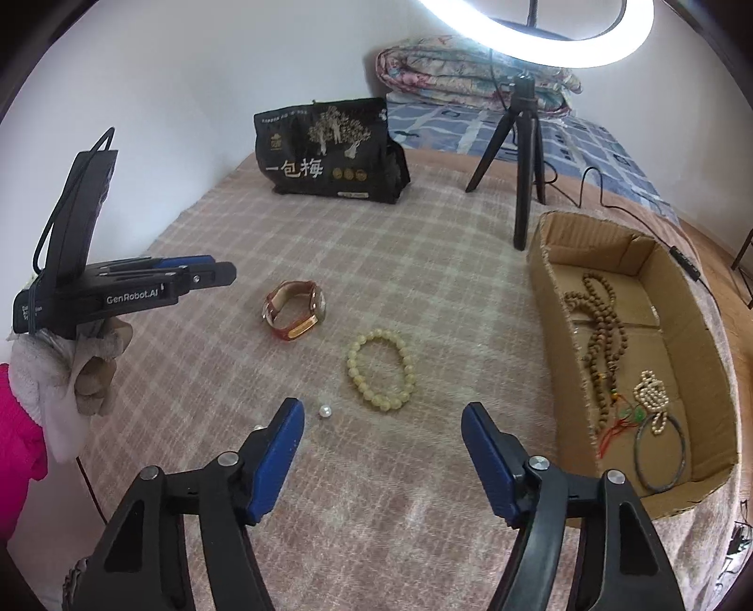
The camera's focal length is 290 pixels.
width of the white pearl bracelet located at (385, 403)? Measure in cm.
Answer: 4.8
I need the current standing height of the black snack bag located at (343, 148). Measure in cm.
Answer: 13.1
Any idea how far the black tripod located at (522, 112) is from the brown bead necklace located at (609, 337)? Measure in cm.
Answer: 24.7
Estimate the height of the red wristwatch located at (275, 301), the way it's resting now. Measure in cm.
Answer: 1.9
